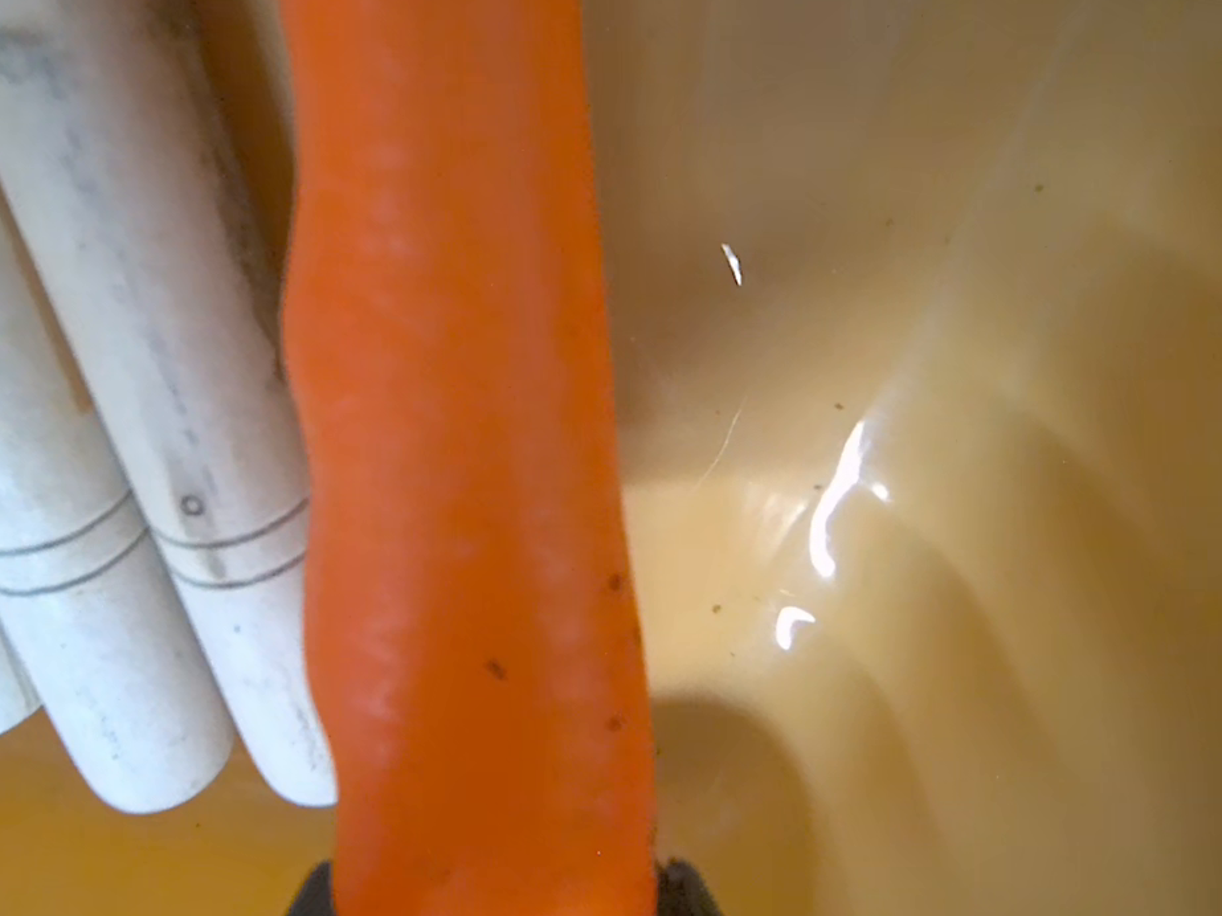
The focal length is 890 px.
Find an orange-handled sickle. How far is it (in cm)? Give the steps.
Position in the image: (470, 596)
Edge pixels: (302, 420), (611, 393)
Apparent size = √((611 - 302)² + (420 - 393)²) = 310 px
True size ≈ 2.6 cm
Depth = focal length · true size / apparent size = 890 · 2.6 / 310 = 7.5 cm
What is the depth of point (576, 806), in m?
0.07
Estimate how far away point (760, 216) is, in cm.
10.3
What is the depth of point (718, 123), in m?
0.10
